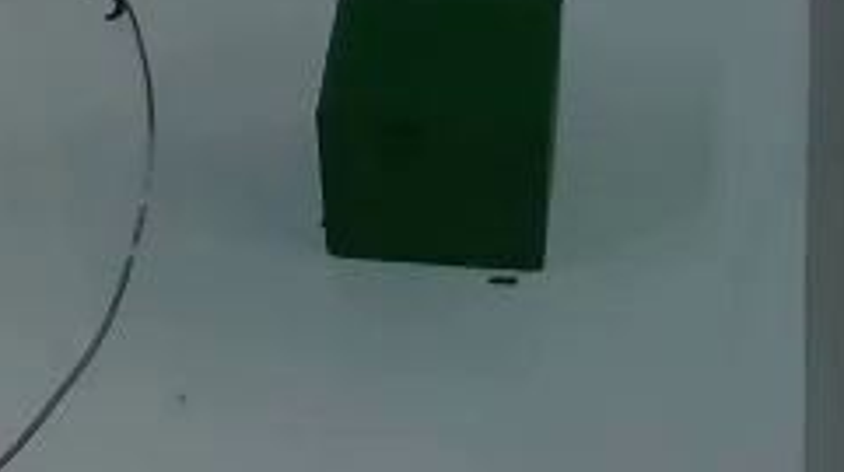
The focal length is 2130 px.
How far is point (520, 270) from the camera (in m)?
0.488
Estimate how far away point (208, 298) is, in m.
0.484
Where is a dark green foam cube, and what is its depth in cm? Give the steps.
Pixel: (436, 113)
Opposite edges: (321, 105), (555, 123)
Size in pixels = sqrt((555 - 321)**2 + (123 - 105)**2) = 235 px
True size ~ 5.0 cm
Distance from the camera = focal length * true size / size in pixels = 2130 * 5.0 / 235 = 45.3 cm
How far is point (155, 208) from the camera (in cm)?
50.3
